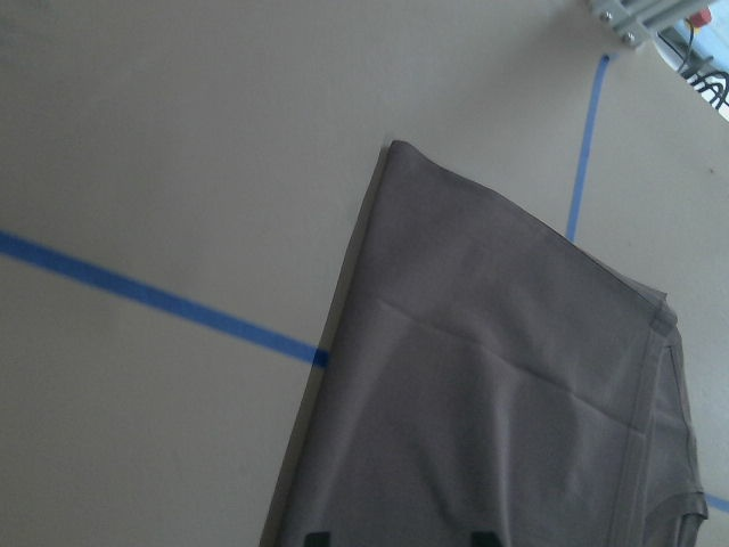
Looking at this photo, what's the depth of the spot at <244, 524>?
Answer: roughly 26.8 cm
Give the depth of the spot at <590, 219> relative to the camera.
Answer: roughly 43.6 cm
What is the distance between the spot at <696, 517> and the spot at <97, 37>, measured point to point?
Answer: roughly 56.6 cm
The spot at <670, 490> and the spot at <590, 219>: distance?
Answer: roughly 23.5 cm
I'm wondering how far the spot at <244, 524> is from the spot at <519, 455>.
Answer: roughly 19.4 cm
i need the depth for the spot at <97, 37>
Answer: roughly 26.2 cm
